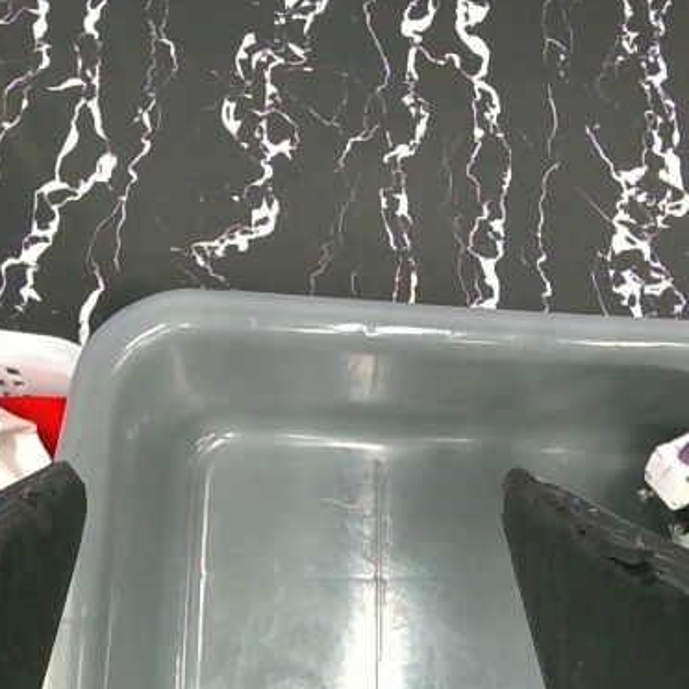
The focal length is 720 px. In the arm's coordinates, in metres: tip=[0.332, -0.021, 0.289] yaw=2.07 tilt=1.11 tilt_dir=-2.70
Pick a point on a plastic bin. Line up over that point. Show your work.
Plastic bin: at (293, 639)
Where the gripper would land: (248, 533)
Gap right in the image ≈ 0.027 m
Gap up in the image ≈ -0.058 m
Image right, in the arm's axes = (cos(yaw), sin(yaw)) = (cos(2.07), sin(2.07)) = (-0.479, 0.878)
Image up, in the arm's axes = (-sin(yaw), cos(yaw)) = (-0.878, -0.479)
Move = gap right × image right + gap up × image up = 0.027 × (-0.479, 0.878) + (-0.058) × (-0.878, -0.479) = (0.038, 0.051) m
Target = tip + move = (0.332, -0.021) + (0.038, 0.051) = (0.370, 0.030) m
Length of the move = √(0.038² + 0.051²) = 0.064 m
Lined up before moving (within 0.02 m)? 0.064 ≥ 0.02, so no
